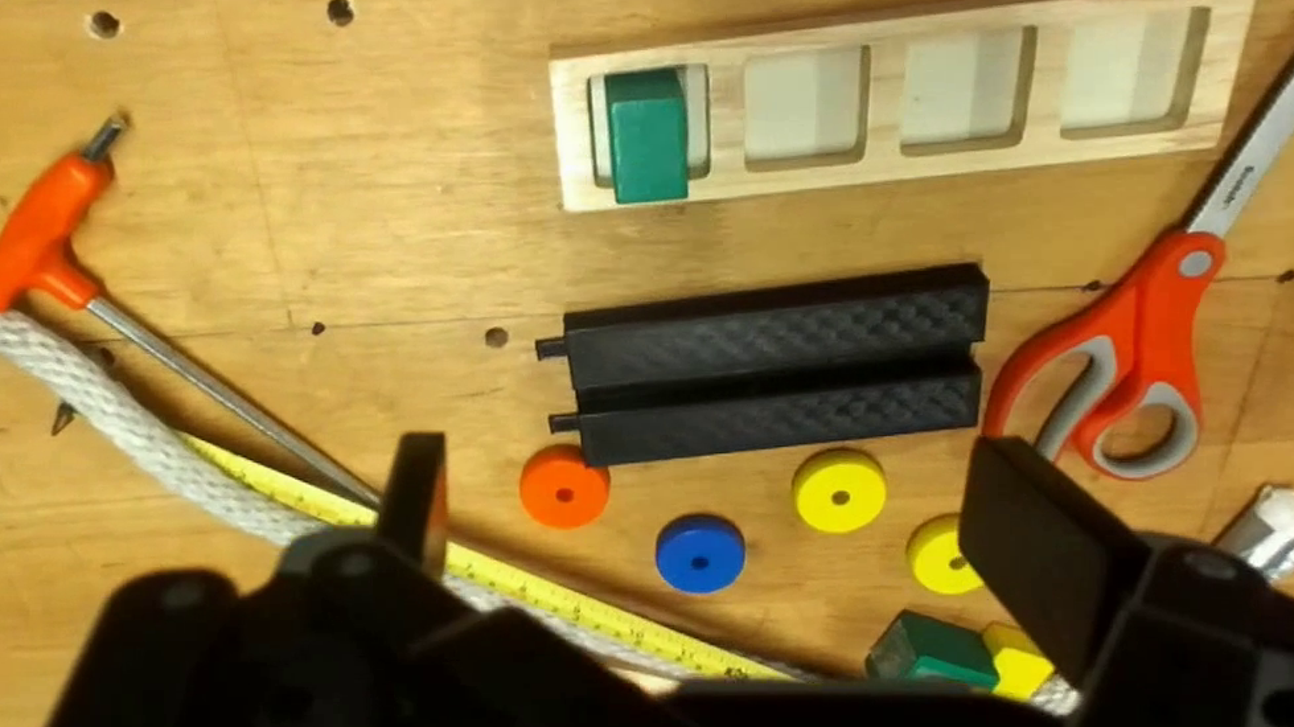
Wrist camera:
**Find the true width of the pegged number board at (1036, 78).
[1] 5.5 cm [2] 11.1 cm**
1

**How far does the pegged number board at (1036, 78) sit from the peg board at (1036, 144)?
[1] 4.7 cm [2] 2.2 cm**
2

